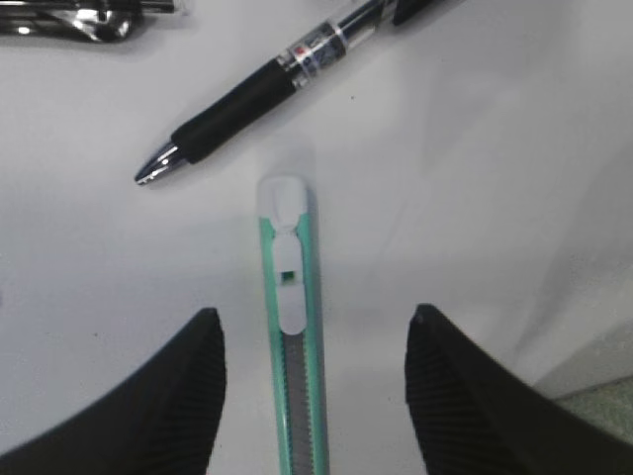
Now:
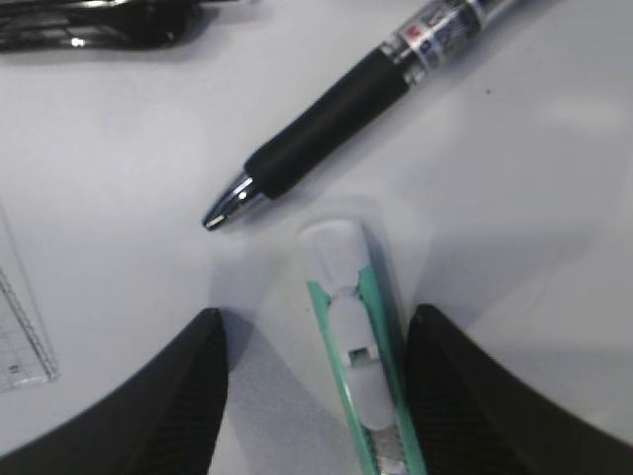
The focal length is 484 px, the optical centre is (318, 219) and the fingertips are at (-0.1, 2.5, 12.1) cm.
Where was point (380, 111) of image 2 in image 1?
[275, 104]
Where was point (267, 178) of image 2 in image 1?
[189, 147]
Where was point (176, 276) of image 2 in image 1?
[110, 220]
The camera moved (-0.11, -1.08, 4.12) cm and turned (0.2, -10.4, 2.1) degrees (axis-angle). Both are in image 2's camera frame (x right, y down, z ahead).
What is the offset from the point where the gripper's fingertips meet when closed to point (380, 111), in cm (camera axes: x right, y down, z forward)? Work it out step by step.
Match in image 1: (275, 104)
Lens distortion: small
Without the rotation = (275, 104) rotated by (-0.2, 10.4, -2.1) degrees = (359, 106)
Parallax in x = 359 − 380 = -21 px
Pixels from centre = 359 − 318 = 41 px
Depth = (focal length × move right − pixels from centre × move ahead) / parallax = (484 × (-0.11) − 41 × 4.12) / (-21) = (-53.24 − 168.92) / (-21) = -222.16 / (-21) = 10.6 cm
Right of the camera = (x − centre x) × depth / focal length = (380 − 318) × 10.6 / 484 = 1.4 cm
Down from the camera = (y − centre y) × depth / focal length = (111 − 219) × 10.6 / 484 = -2.4 cm
Offset = (right, down, depth) − fingertips = (1.4, -2.4, 10.6) − (-0.1, 2.5, 12.1) = (1.5, -4.9, -1.5) cm
Between the fingers? no
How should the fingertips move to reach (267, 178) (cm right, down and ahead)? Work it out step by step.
Match in image 1: (189, 147)
Lens distortion: small
Without the rotation = (189, 147) rotated by (-0.2, 10.4, -2.1) degrees = (277, 154)
Parallax in y = 154 − 178 = -24 px
Pixels from centre = 154 − 219 = -65 px
Depth = (focal length × move down − pixels from centre × move ahead) / parallax = (484 × (-1.08) − (-65) × 4.12) / (-24) = (-522.72 − (-267.8)) / (-24) = -254.92 / (-24) = 10.6 cm
Right of the camera = (x − centre x) × depth / focal length = (267 − 318) × 10.6 / 484 = -1.1 cm
Down from the camera = (y − centre y) × depth / focal length = (178 − 219) × 10.6 / 484 = -0.9 cm
Offset = (right, down, depth) − fingertips = (-1.1, -0.9, 10.6) − (-0.1, 2.5, 12.1) = (-1.0, -3.4, -1.5) cm
Between the fingers? no
